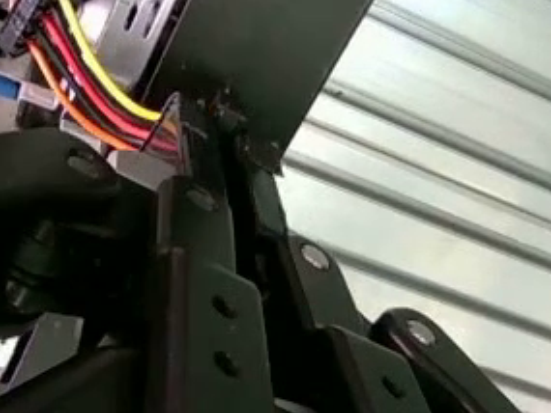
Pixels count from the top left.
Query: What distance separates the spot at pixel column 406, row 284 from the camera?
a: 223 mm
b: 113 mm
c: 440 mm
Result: c
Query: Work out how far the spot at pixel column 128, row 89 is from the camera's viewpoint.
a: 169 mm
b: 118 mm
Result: a
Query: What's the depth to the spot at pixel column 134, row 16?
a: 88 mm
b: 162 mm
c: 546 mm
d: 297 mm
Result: b
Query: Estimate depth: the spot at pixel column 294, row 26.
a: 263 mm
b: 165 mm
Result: b
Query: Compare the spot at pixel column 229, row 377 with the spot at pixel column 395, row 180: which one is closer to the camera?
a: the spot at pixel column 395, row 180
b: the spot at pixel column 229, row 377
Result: b
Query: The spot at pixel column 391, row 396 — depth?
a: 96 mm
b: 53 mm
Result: a
